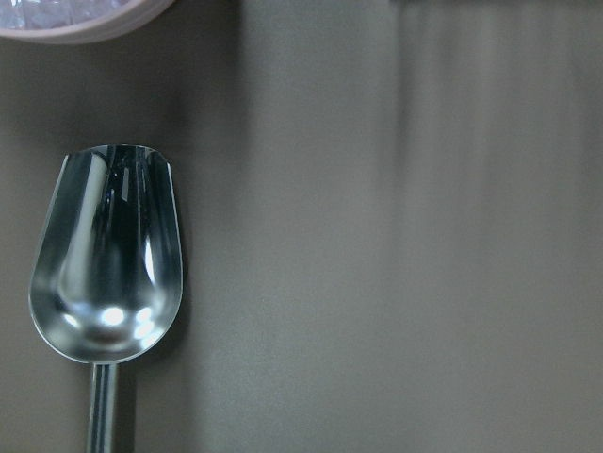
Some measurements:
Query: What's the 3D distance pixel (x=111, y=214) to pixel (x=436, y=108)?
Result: 9.7 inches
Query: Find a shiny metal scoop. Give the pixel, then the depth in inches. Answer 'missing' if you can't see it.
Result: (x=105, y=256), 11.4 inches
